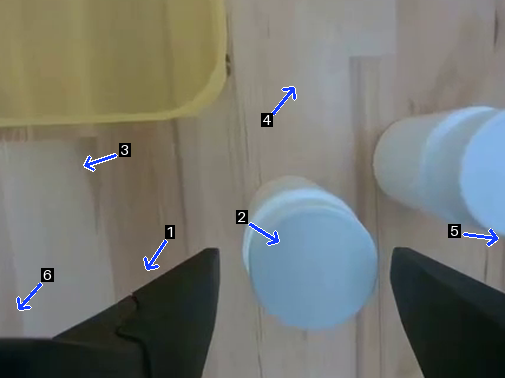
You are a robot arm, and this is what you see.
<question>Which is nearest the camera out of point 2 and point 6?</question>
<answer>Point 2.</answer>
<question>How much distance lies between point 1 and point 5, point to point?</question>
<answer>16.2 centimeters.</answer>
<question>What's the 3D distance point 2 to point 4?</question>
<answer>8.7 centimeters.</answer>
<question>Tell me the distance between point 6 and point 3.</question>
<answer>7.4 centimeters.</answer>
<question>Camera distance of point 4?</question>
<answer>16.6 centimeters.</answer>
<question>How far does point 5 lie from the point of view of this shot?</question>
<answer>17.3 centimeters.</answer>
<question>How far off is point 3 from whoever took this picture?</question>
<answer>17.1 centimeters.</answer>
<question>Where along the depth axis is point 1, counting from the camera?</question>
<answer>17.6 centimeters.</answer>
